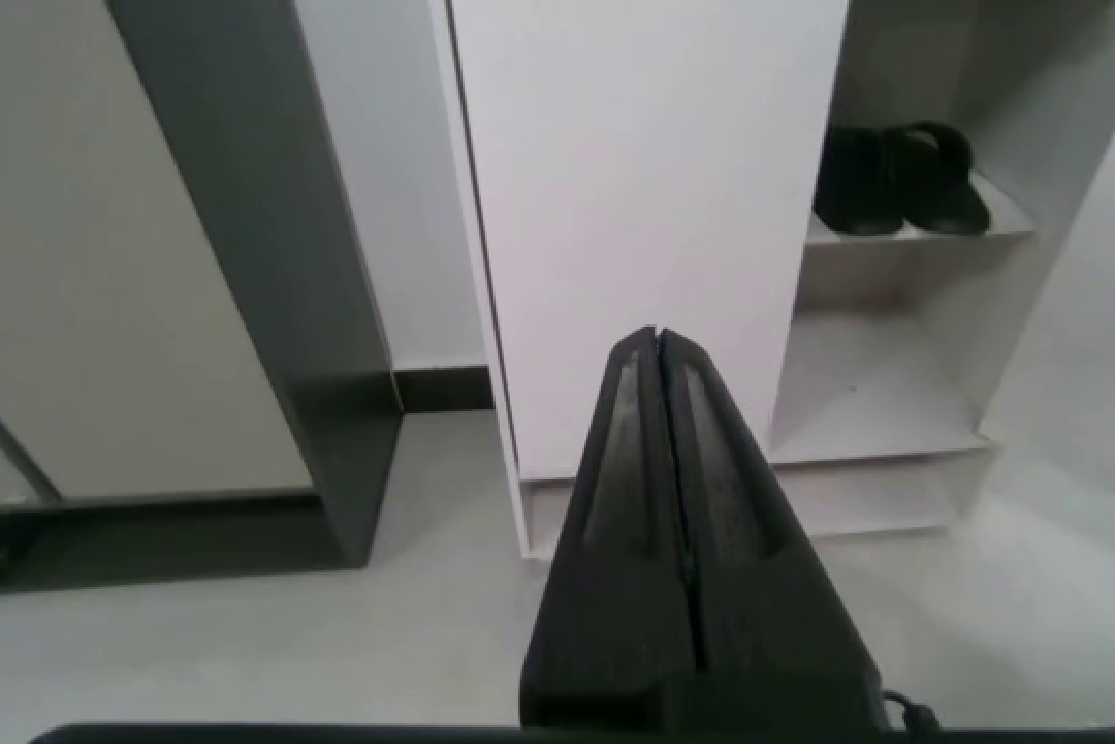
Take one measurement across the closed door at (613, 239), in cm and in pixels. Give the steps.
True size ≈ 22.5 cm
Edge pixels: (488, 239), (802, 239)
Size in the image = 802 − 488 = 314 px
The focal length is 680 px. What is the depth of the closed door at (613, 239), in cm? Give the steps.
Distance = focal length × true size / size in the image = 680 × 22.5 / 314 = 48.7 cm
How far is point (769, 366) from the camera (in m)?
0.561
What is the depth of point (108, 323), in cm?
49.4
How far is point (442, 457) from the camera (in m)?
0.814
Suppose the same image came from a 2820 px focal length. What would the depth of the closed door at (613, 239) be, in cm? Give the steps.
Distance = focal length × true size / size in the image = 2820 × 22.5 / 314 = 202.1 cm
